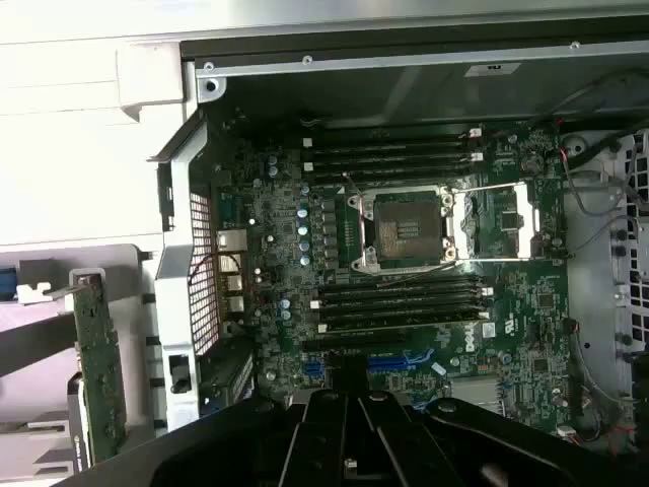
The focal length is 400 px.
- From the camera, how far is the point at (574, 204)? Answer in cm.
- 36.3 centimeters.
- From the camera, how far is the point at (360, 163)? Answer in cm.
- 35.1 centimeters.
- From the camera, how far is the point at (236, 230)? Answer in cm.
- 32.2 centimeters.
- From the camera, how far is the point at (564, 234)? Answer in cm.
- 35.8 centimeters.
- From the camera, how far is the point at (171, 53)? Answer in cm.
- 19.8 centimeters.
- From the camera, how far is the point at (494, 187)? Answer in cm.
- 35.1 centimeters.
